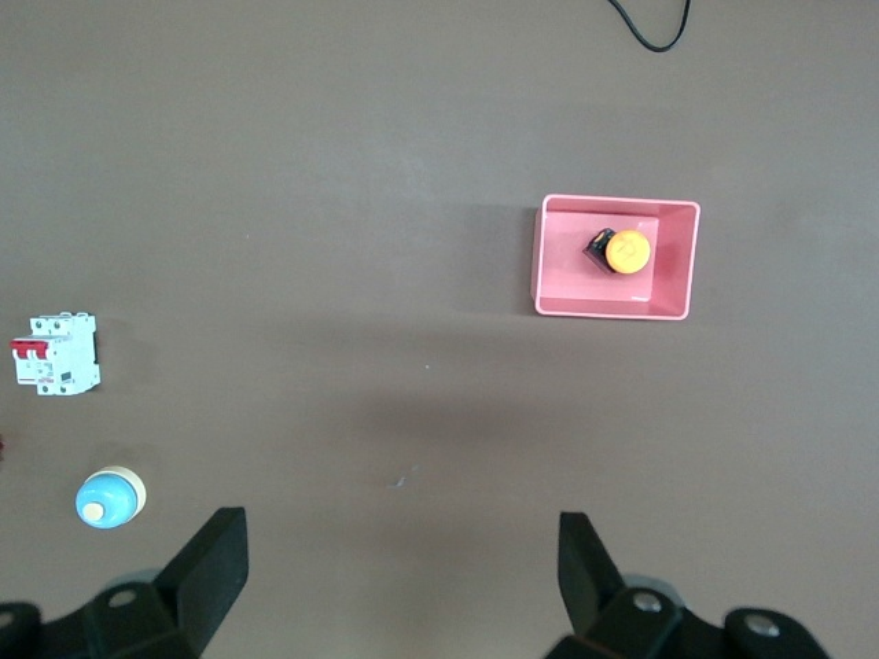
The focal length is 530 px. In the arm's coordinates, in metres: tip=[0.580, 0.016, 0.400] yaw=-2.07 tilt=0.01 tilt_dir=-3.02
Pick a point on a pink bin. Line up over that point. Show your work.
Pink bin: at (611, 306)
Where the gripper would land: (426, 339)
Gap right in the picture ≈ 0.190 m
Gap up in the picture ≈ 0.034 m
Picture right, in the arm's axes = (cos(yaw), sin(yaw)) = (cos(-2.07), sin(-2.07)) = (-0.479, -0.878)
Picture up, in the arm's axes = (-sin(yaw), cos(yaw)) = (0.878, -0.479)
Move = gap right · picture right + gap up · picture up = 0.190 · (-0.479, -0.878) + 0.034 · (0.878, -0.479) = (-0.061, -0.183) m
New position = tip + move = (0.580, 0.016) + (-0.061, -0.183) = (0.519, -0.167) m
Length of the move = √((-0.061)² + (-0.183)²) = 0.193 m
Lined up already (within 0.02 m)? 0.193 ≥ 0.02, so no
